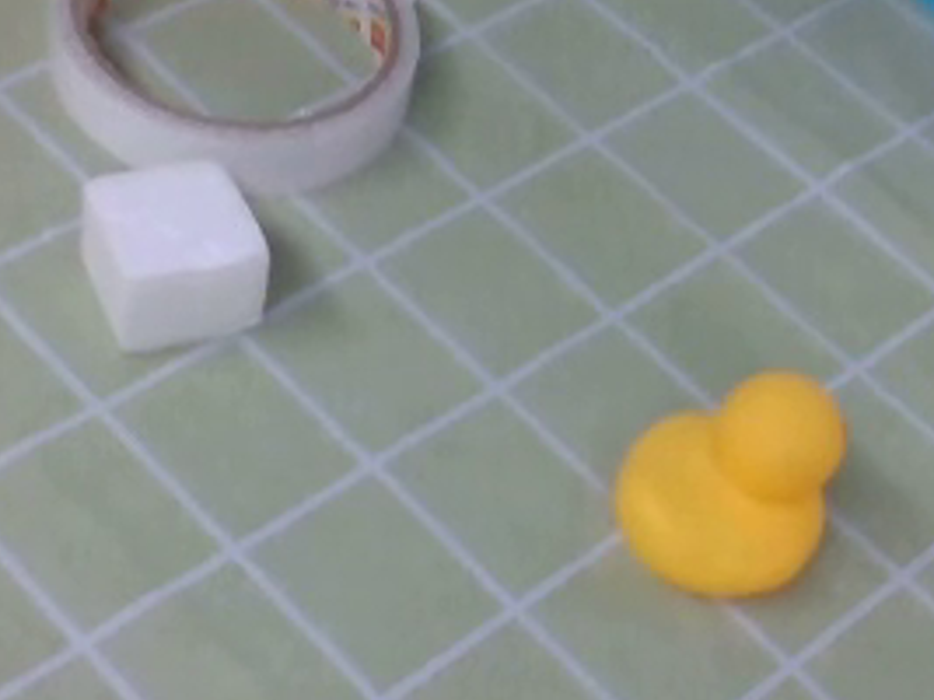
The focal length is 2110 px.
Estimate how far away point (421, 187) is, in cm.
53.7
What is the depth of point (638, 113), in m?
0.57
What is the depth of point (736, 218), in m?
0.55
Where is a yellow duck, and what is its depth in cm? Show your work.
Pixel: (722, 491)
Edge pixels: (632, 544), (844, 446)
Apparent size = sqrt((844 - 632)^2 + (544 - 446)^2) = 234 px
Physical size ≈ 5.1 cm
Depth = focal length * physical size / apparent size = 2110 * 5.1 / 234 = 46.0 cm
